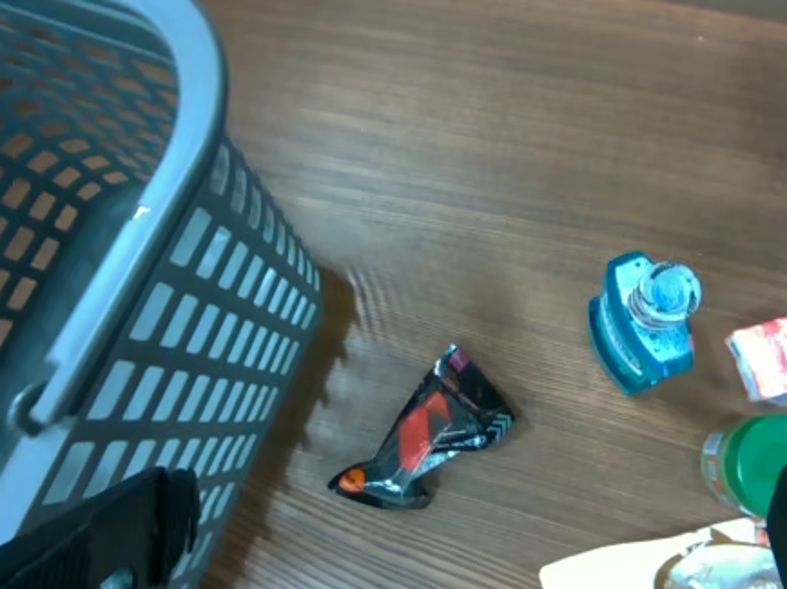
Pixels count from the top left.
### fingertips—the dark wrapper distance?
roughly 0.354m

### How far do I need to slide sideways to line up with the small blue bottle?
Roughly 0.085m to the right for the small blue bottle.

### what's the forward distance to the small blue bottle from the fingertips along the gripper's pointing direction
That'd be 0.193m.

### I need the distance between the fingertips and the green-lidded jar.
Something like 0.322m.

